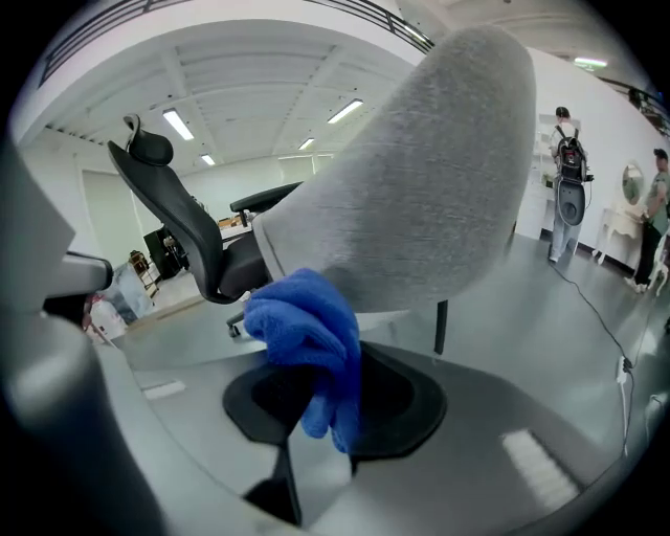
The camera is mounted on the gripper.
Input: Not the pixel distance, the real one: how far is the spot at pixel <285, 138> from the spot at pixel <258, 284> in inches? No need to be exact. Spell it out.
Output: two hundred thirteen inches
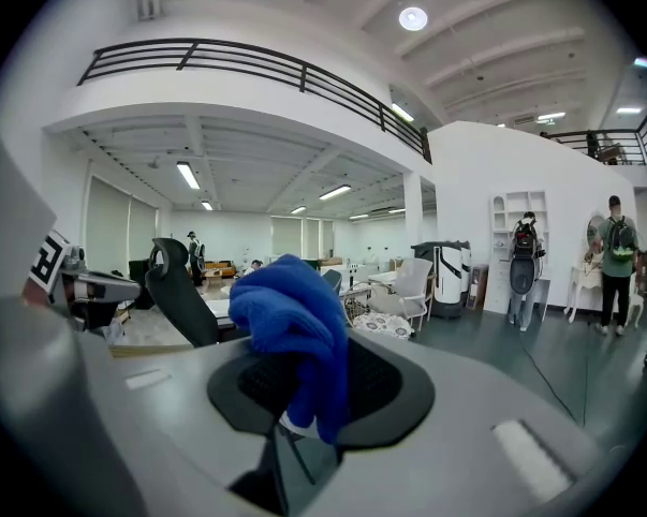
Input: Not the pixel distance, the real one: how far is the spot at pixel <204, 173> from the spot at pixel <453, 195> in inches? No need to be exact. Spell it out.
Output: two hundred one inches
